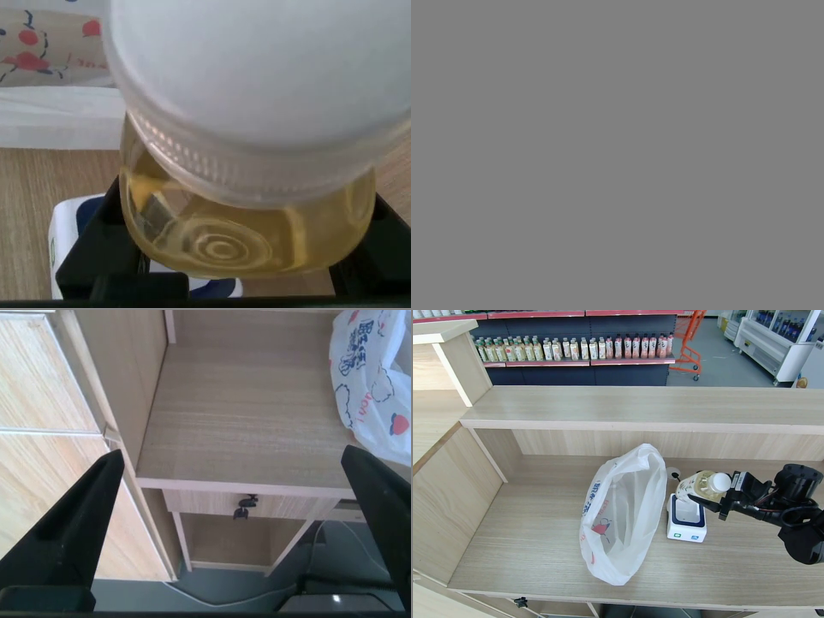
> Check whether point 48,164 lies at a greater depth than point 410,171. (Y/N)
N
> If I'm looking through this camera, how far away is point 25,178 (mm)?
Around 213 millimetres
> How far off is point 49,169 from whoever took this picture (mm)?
Around 225 millimetres
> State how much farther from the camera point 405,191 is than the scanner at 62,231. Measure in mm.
Around 143 millimetres
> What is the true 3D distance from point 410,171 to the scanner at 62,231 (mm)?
Around 331 millimetres
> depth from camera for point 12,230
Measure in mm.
Around 190 millimetres
